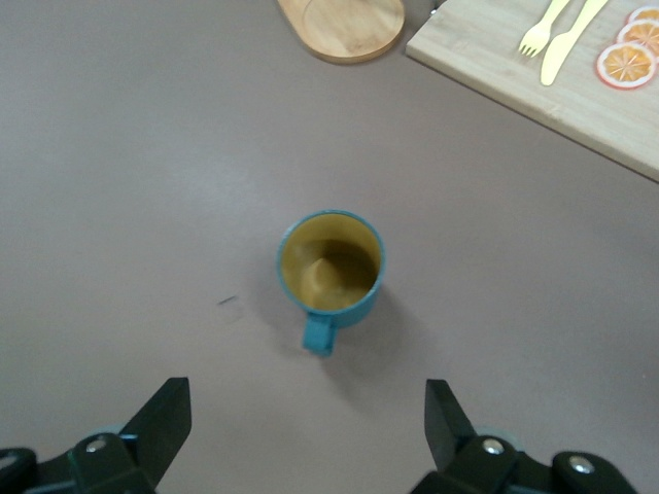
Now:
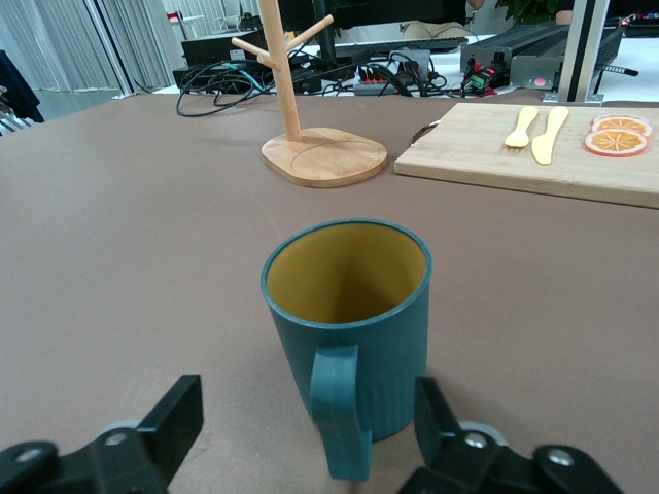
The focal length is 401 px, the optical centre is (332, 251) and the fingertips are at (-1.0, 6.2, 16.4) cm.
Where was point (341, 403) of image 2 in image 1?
[319, 348]
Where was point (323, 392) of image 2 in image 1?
[310, 341]
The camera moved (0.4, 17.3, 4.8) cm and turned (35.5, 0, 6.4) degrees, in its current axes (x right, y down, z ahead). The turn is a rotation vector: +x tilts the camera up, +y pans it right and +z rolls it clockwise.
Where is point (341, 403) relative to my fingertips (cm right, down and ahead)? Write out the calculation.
Match in image 1: (319, 348)
Lens distortion: small
Corrected for the turn = (319, 348) rotated by (-35.5, 0, -6.4) degrees = (348, 715)
Parallax in y = 715 - 403 = 312 px
Pixels from centre = 715 - 251 = 464 px
Depth = (focal length * move down - pixels from centre * move ahead) / parallax = (401 * 17.3 - 464 * 4.8) / 312 = (6937.3 - 2227.2) / 312 = 4710.1 / 312 = 15.1 cm
Right of the camera = (x - centre x) * depth / focal length = (341 - 332) * 15.1 / 401 = 0.3 cm
Down from the camera = (y - centre y) * depth / focal length = (403 - 251) * 15.1 / 401 = 5.7 cm
From the fingertips = (right, down, depth) - fingertips = (0.3, 5.7, 15.1) - (-1.0, 6.2, 16.4) = (1.3, -0.5, -1.3) cm
Would the fingertips close on that exact spot? yes
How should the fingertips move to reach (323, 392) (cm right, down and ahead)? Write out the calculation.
Match in image 1: (310, 341)
Lens distortion: small
Corrected for the turn = (310, 341) rotated by (-35.5, 0, -6.4) degrees = (333, 701)
Parallax in y = 701 - 392 = 309 px
Pixels from centre = 701 - 251 = 450 px
Depth = (focal length * move down - pixels from centre * move ahead) / parallax = (401 * 17.3 - 450 * 4.8) / 309 = (6937.3 - 2160) / 309 = 4777.3 / 309 = 15.5 cm
Right of the camera = (x - centre x) * depth / focal length = (323 - 332) * 15.5 / 401 = -0.3 cm
Down from the camera = (y - centre y) * depth / focal length = (392 - 251) * 15.5 / 401 = 5.5 cm
From the fingertips = (right, down, depth) - fingertips = (-0.3, 5.5, 15.5) - (-1.0, 6.2, 16.4) = (0.7, -0.7, -0.9) cm
Would the fingertips close on that exact spot? yes
